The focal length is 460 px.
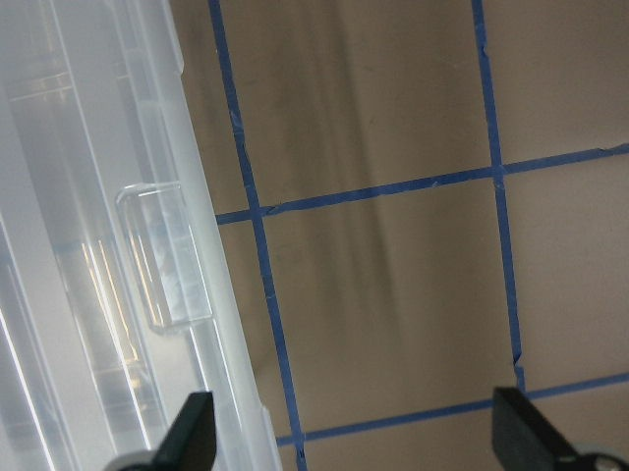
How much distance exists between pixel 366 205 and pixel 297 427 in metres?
0.24

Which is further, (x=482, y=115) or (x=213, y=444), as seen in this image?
(x=482, y=115)

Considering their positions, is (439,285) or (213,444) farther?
(439,285)

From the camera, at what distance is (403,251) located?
45.1 cm

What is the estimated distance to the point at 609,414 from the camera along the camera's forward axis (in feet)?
1.60

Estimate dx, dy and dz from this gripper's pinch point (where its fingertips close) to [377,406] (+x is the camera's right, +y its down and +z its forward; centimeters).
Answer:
(5.2, 12.1, 31.5)

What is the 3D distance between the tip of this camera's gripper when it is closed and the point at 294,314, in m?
0.30

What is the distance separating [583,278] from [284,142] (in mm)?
330

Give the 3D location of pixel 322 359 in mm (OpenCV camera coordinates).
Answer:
(6, 126, 464)

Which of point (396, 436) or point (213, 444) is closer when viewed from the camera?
point (213, 444)

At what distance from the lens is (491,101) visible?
432 mm

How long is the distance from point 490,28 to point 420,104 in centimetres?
9.4

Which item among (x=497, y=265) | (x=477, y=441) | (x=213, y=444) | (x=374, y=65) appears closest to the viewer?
(x=213, y=444)

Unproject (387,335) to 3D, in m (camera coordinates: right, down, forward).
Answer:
(0.072, 0.101, 0.463)

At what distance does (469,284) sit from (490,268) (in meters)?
0.03

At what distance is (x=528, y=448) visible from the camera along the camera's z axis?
0.12 metres

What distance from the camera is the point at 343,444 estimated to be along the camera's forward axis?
1.575ft

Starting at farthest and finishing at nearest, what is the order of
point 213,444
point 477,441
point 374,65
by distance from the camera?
point 477,441 > point 374,65 > point 213,444

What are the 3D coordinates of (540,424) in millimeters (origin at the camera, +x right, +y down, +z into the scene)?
(58, 50, 119)

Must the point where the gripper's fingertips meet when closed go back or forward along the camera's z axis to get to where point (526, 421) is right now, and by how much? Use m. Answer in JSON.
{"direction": "back", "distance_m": 0.039}

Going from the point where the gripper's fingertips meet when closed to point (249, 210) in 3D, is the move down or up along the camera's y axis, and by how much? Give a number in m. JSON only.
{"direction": "up", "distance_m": 0.082}

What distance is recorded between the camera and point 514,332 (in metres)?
0.47

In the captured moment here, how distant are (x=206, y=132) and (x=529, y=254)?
0.34m

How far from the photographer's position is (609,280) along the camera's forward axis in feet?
1.52

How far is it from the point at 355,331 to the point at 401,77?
0.25 meters

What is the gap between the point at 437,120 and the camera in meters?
0.43

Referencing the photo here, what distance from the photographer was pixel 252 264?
1.462 ft
